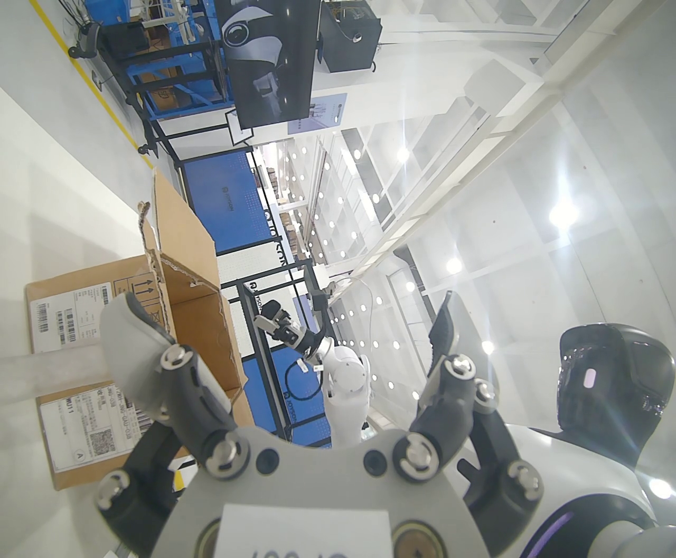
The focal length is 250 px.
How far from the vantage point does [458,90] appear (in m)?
3.939

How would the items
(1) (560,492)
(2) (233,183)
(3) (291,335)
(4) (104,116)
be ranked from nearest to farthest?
(1) (560,492) < (3) (291,335) < (4) (104,116) < (2) (233,183)

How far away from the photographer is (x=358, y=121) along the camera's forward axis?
3.920 metres

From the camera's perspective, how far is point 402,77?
3440 mm

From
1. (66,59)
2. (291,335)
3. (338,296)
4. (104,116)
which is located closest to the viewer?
(291,335)

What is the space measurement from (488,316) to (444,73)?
4581 millimetres

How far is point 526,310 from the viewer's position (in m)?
4.869

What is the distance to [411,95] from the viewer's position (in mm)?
3783

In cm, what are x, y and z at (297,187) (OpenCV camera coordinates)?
(-58.4, -220.7, 581.4)

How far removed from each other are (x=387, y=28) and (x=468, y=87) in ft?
5.586

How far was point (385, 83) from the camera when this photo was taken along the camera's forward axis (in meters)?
3.433

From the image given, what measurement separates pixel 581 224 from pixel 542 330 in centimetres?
202.2

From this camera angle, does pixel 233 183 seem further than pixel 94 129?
Yes

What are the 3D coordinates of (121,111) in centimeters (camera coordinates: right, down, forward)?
(-189.7, -162.1, 222.4)

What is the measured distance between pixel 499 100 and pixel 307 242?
4.336 meters

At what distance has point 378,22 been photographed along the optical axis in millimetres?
2787

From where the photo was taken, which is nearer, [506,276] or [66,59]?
[66,59]

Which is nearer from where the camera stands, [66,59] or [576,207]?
[66,59]

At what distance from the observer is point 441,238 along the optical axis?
18.937 ft

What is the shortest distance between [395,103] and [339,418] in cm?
463.0

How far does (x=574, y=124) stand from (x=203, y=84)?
5.808 meters

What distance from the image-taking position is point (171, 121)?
311.2 centimetres

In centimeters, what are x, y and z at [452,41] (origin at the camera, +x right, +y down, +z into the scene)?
(181.0, -338.2, 328.1)
